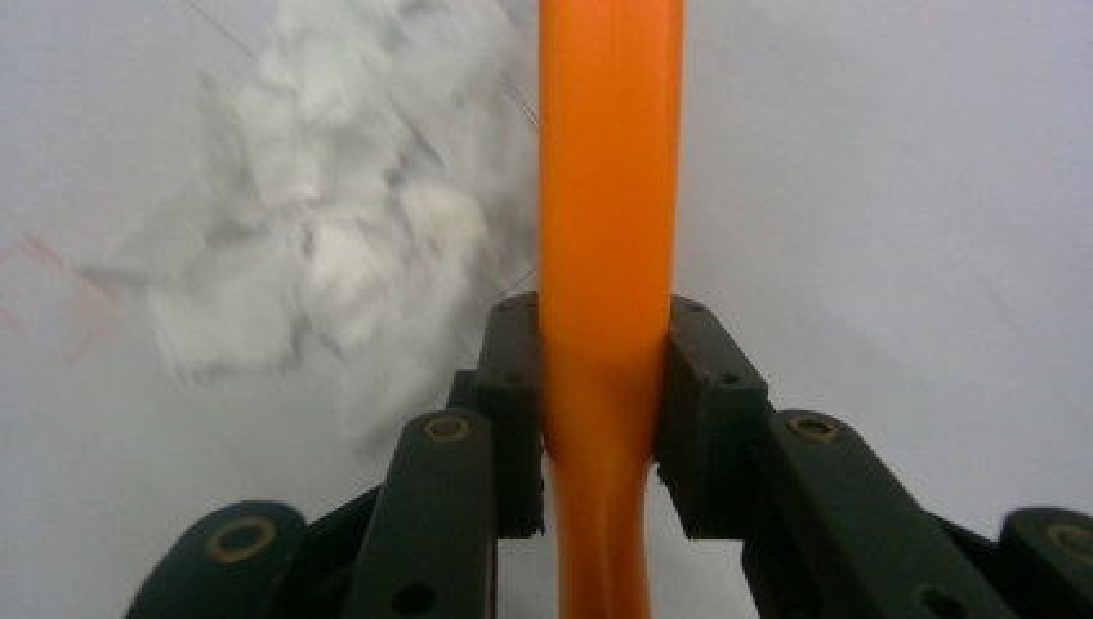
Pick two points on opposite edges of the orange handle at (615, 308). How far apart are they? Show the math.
Physical size ≈ 2.0 cm
Edges: (542, 308), (669, 309)
Apparent size = √((669 - 542)² + (309 - 308)²) = 127 px
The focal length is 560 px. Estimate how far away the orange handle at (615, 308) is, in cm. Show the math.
Distance = focal length × physical size / apparent size = 560 × 2.0 / 127 = 8.8 cm
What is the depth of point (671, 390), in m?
0.088
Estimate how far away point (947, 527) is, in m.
0.064
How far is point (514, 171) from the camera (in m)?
0.175
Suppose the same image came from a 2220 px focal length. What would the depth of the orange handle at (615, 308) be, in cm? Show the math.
Distance = focal length × physical size / apparent size = 2220 × 2.0 / 127 = 35.0 cm
